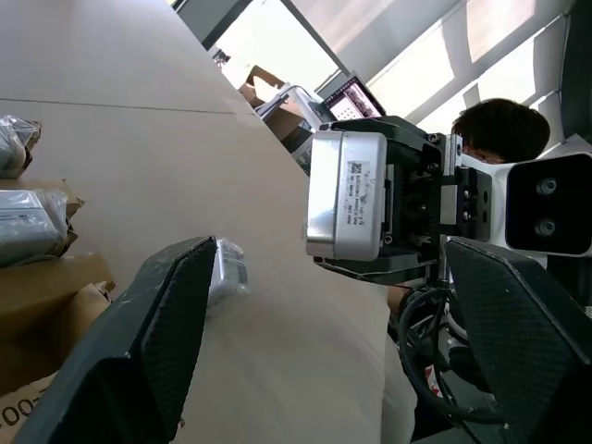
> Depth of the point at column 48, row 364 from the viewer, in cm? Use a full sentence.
From where the picture was taken, the point at column 48, row 364 is about 15.7 centimetres away.
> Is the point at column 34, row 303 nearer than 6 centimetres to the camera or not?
No
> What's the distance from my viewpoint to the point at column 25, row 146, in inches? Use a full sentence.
The distance from the camera to the point at column 25, row 146 is 6.5 inches.
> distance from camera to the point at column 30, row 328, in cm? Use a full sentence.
The camera is separated from the point at column 30, row 328 by 15.2 centimetres.
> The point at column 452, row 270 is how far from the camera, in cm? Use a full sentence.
The point at column 452, row 270 is at a depth of 9.9 centimetres.
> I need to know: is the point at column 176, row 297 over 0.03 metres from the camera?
Yes
